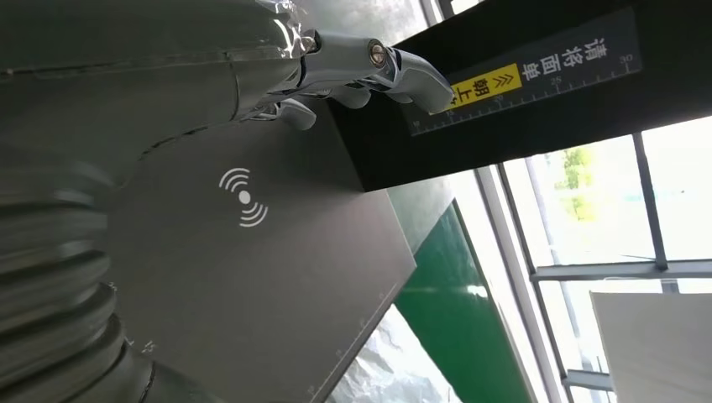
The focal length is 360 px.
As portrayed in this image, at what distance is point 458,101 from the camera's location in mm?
371

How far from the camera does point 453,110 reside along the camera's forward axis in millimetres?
378

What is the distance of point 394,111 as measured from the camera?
1.356 feet
